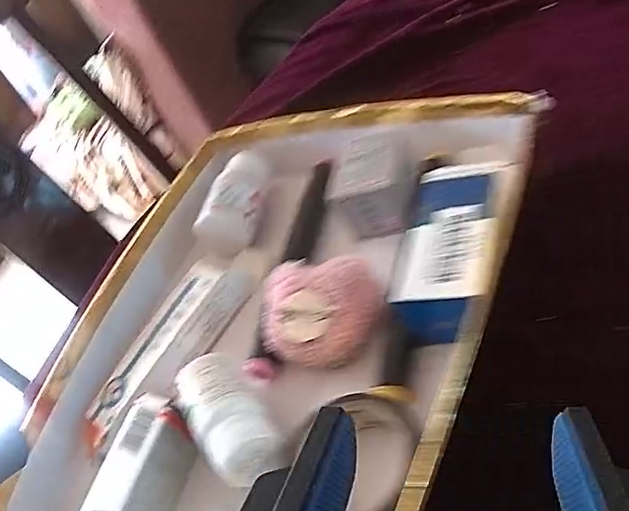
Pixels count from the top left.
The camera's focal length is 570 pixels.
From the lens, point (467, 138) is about 28.6 cm away.
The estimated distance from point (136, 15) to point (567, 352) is 126.3 cm.
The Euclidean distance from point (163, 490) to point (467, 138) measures 23.1 cm.
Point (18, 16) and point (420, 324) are 70.5 cm apart.
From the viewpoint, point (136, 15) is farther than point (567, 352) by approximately 99.0 cm.
